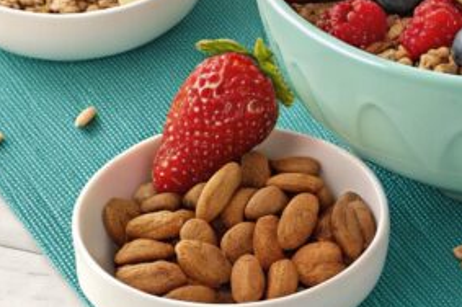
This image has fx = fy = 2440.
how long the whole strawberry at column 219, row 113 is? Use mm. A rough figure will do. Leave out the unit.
52
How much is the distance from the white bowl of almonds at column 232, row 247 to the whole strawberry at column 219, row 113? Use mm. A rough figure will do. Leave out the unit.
41
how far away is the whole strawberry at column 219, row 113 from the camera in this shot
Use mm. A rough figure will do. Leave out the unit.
708
